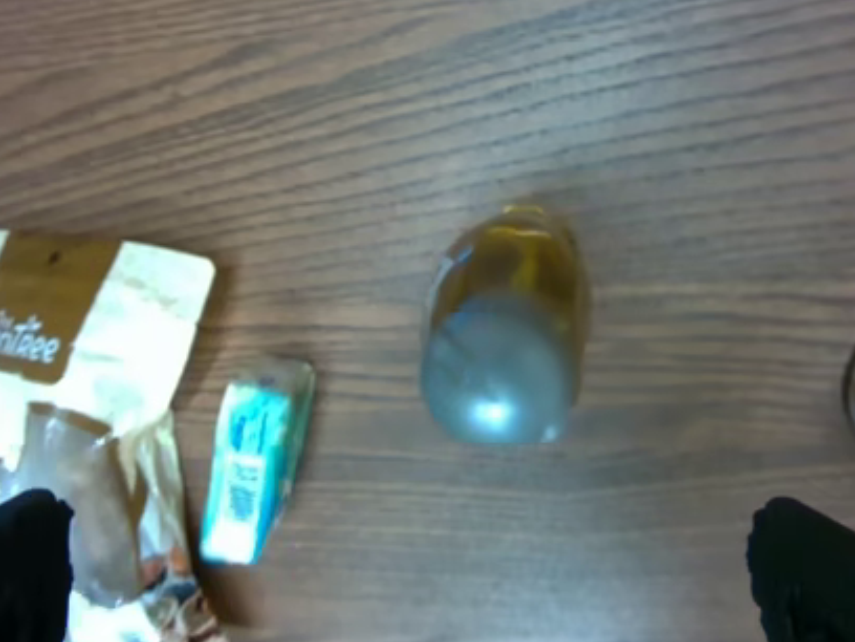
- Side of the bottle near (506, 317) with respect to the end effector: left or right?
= right
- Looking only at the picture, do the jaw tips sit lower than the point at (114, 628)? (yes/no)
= No.
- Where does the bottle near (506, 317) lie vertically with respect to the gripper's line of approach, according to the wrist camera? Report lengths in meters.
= 0.007 up
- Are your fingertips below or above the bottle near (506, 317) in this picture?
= Below.
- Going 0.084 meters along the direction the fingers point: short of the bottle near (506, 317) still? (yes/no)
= No.
